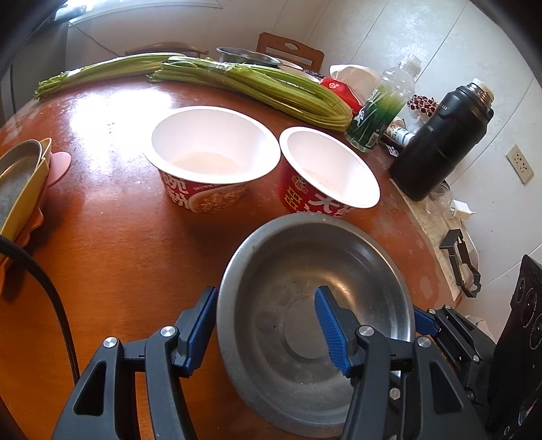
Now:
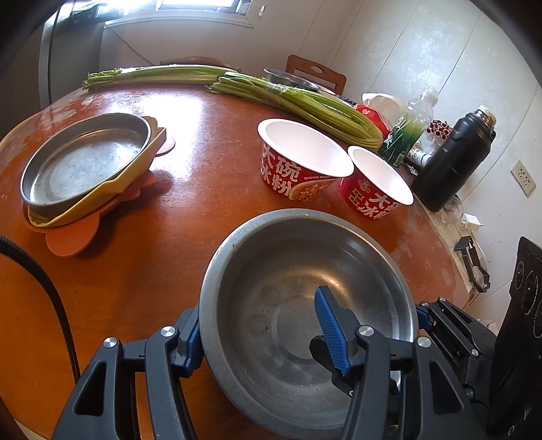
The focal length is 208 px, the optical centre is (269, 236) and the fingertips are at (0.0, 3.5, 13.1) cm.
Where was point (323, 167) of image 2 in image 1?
[246, 164]
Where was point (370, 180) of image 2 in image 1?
[304, 178]
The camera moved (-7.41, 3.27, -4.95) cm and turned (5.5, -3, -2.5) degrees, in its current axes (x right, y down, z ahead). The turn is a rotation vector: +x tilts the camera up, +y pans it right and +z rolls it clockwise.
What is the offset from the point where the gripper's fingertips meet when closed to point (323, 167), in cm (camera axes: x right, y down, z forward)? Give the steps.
Same point in image 1: (246, 164)
Lens distortion: small
Without the rotation = (246, 164) rotated by (-5.5, 3, 2.5) degrees = (260, 185)
Shift in x = 260 - 323 = -63 px
Pixels from centre = 260 - 269 = -9 px
Depth = (focal length * move right - pixels from centre * move ahead) / shift = (208 * (-7.41) - (-9) * (-4.95)) / (-63) = (-1541.28 - 44.55) / (-63) = -1585.83 / (-63) = 25.2 cm
Right of the camera ≈ 7.0 cm
Down from the camera ≈ -8.9 cm
From the fingertips = (right, down, depth) - fingertips = (7.0, -8.9, 25.2) - (0.0, 3.5, 13.1) = (7.0, -12.4, 12.1) cm
Between the fingers? no
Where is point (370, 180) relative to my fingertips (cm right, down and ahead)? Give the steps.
Same point in image 1: (304, 178)
Lens distortion: too large to triangulate
Depth ≈ 20.0 cm
Right of the camera ≈ 10.9 cm
Down from the camera ≈ -6.0 cm
From the fingertips = (right, down, depth) - fingertips = (10.9, -6.0, 20.0) - (0.0, 3.5, 13.1) = (10.9, -9.5, 6.9) cm
Between the fingers? no
